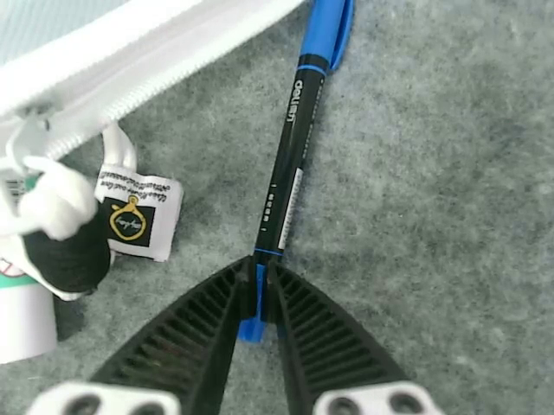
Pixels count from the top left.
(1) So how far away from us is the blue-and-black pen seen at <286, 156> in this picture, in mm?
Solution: 134 mm
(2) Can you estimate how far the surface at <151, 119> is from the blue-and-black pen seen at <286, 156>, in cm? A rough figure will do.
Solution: 5 cm
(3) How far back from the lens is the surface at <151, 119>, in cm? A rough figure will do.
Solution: 14 cm
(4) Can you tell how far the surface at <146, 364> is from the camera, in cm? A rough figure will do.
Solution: 8 cm
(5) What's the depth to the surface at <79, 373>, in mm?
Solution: 134 mm
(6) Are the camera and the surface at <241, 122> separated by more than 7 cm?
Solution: yes
